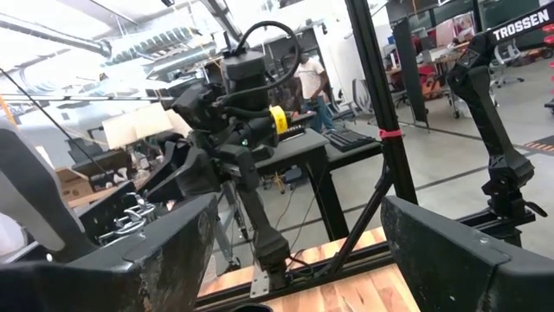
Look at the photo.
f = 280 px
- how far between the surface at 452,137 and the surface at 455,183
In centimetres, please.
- 139.6cm
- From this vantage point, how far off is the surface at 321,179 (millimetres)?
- 1261mm
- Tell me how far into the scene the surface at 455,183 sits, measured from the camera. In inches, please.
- 96.3in
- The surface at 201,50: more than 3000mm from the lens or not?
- yes
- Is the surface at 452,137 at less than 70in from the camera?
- no
